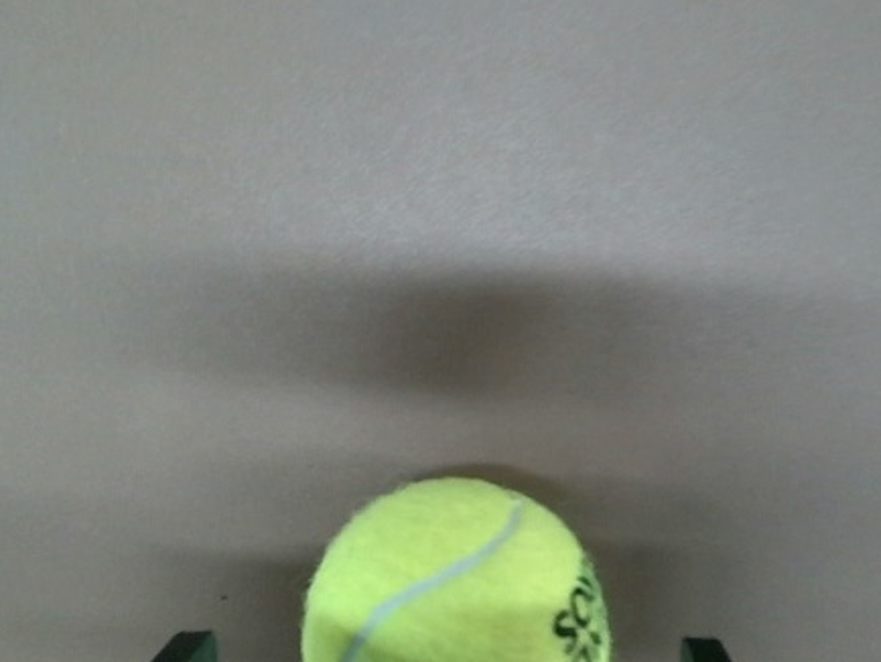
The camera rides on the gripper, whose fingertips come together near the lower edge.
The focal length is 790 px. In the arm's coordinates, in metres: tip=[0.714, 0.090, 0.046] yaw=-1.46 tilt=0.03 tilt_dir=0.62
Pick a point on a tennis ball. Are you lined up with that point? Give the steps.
Tennis ball: pixel (457, 636)
Spot straight below the gripper: (456, 656)
Gap right in the image ≈ 0.002 m
Gap up in the image ≈ 0.013 m
Image right, in the arm's axes = (cos(yaw), sin(yaw)) = (cos(-1.46), sin(-1.46)) = (0.111, -0.994)
Image up, in the arm's axes = (-sin(yaw), cos(yaw)) = (0.994, 0.111)
Move = gap right * image right + gap up * image up = 0.002 * (0.111, -0.994) + 0.013 * (0.994, 0.111) = (0.013, -0.001) m
Target = tip + move = (0.714, 0.090) + (0.013, -0.001) = (0.727, 0.089) m
Length of the move = sqrt(0.013^2 + (-0.001)^2) = 0.013 m
Lined up (within 0.02 m)? 0.013 < 0.02, so yes
